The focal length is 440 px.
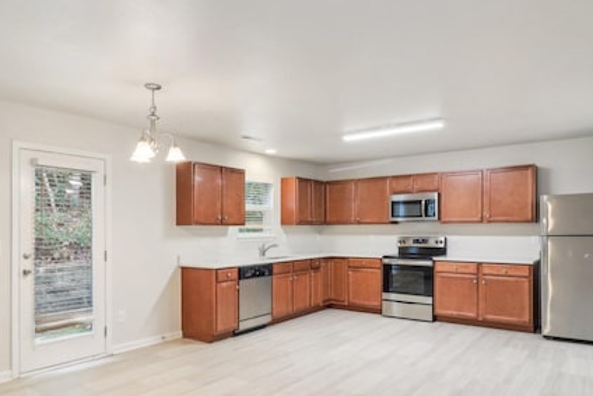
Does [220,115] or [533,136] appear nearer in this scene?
[220,115]

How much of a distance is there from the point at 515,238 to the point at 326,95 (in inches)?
148

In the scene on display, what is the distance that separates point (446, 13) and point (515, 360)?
3497 mm

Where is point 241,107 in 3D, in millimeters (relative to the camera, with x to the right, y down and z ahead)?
(-517, -842, 4228)

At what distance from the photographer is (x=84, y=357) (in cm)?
441

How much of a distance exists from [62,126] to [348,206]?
14.6ft

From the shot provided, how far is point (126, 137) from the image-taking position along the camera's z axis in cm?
499

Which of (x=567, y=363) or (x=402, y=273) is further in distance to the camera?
(x=402, y=273)

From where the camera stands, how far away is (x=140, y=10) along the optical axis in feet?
8.04

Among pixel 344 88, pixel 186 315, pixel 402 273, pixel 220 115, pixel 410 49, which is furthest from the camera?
pixel 402 273

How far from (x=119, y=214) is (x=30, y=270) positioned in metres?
1.05

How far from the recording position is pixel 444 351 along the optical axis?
4592mm

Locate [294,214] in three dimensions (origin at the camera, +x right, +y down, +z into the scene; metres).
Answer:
(-0.03, 0.28, 7.02)

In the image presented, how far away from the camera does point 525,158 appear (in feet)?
19.6

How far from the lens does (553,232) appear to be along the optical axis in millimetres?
5106

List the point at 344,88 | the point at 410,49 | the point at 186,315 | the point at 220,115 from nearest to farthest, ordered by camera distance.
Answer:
the point at 410,49, the point at 344,88, the point at 220,115, the point at 186,315

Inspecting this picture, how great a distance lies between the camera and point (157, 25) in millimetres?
2617

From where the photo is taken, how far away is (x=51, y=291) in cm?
426

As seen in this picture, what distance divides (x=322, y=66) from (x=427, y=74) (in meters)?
0.82

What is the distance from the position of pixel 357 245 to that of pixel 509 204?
8.67ft

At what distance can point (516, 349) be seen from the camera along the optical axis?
4680 millimetres

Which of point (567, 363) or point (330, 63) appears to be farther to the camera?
point (567, 363)

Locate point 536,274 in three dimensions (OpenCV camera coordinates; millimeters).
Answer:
(3101, 1001, 5556)
